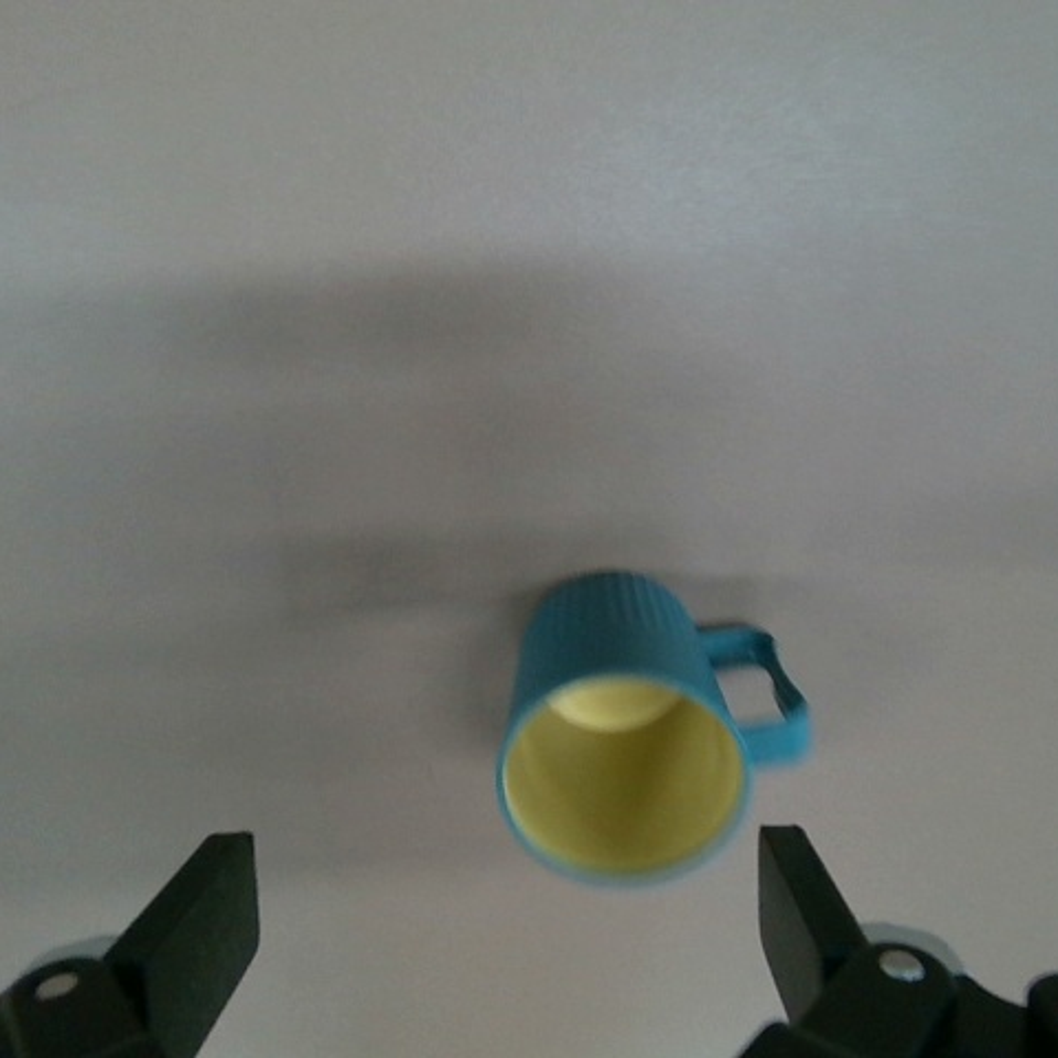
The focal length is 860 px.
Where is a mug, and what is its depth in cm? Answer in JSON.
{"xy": [627, 761], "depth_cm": 35.2}
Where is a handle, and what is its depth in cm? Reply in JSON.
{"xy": [732, 644], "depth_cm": 35.9}
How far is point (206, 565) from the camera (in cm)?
35.7
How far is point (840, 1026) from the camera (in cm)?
9.2
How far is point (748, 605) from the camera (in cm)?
36.1
